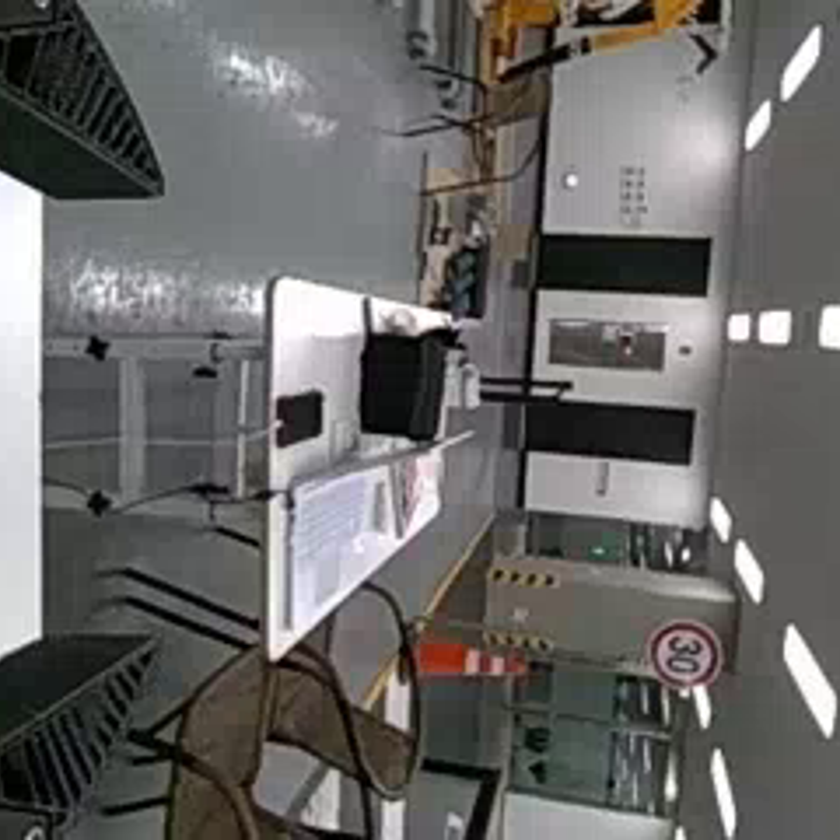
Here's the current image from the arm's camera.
In reality, the red-rimmed round sign located at (684,652) is 45 centimetres wide.
By my estimate, the red-rimmed round sign located at (684,652) is 478 centimetres from the camera.
